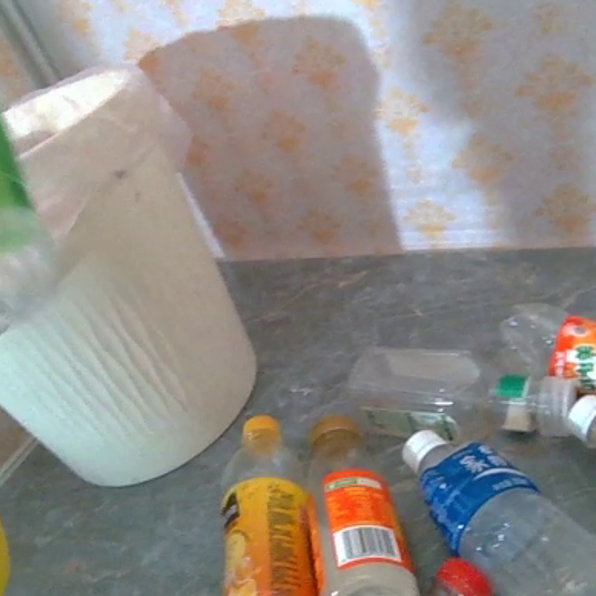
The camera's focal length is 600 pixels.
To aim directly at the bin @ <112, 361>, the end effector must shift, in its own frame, down.
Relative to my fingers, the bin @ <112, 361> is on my left.
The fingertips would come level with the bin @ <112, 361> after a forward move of 338 millimeters.
